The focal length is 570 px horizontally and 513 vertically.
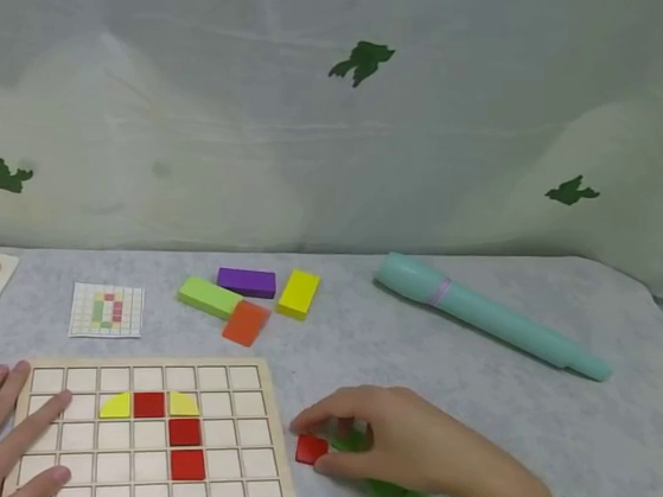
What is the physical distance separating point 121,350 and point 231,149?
239mm

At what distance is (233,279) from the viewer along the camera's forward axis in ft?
1.929

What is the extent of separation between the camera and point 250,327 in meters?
0.554

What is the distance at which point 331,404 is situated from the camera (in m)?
0.456

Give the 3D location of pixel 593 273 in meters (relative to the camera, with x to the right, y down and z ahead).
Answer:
(0.298, 0.035, 0.768)

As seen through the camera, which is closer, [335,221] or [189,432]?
[189,432]

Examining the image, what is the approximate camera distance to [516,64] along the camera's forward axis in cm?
56.6

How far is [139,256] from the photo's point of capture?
1.920 ft

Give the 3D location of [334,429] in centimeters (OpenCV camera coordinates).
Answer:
(0.3, 16.6, 47.8)

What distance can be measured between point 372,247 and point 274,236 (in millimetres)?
121

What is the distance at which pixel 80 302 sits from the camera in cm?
51.8

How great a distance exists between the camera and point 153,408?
0.451 meters

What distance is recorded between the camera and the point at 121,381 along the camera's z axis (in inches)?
18.35

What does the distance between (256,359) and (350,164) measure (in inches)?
9.31

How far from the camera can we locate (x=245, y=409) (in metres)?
0.480

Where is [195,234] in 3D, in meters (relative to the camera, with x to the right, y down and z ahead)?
(-0.152, -0.019, 0.632)

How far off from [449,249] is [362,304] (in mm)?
177

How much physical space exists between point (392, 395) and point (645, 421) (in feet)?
0.930

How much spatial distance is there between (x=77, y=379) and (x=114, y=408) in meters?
0.046
